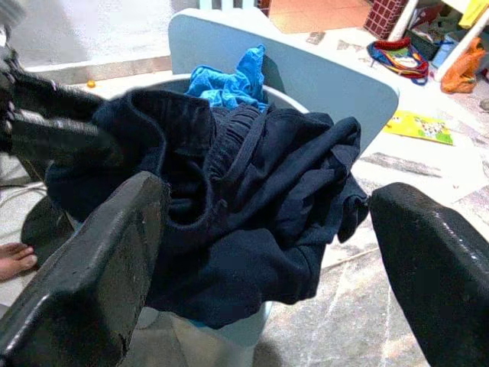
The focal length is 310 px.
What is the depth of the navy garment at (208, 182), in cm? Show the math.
Real size ~ 20.6 cm
Edges: (189, 318), (219, 108)
Size in pixels = sqrt((219 - 189)**2 + (318 - 108)**2) = 212 px
Depth = focal length * real size / size in pixels = 310 * 20.6 / 212 = 30.1 cm
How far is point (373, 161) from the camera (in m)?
1.15
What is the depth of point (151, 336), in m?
0.75
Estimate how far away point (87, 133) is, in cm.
19.5
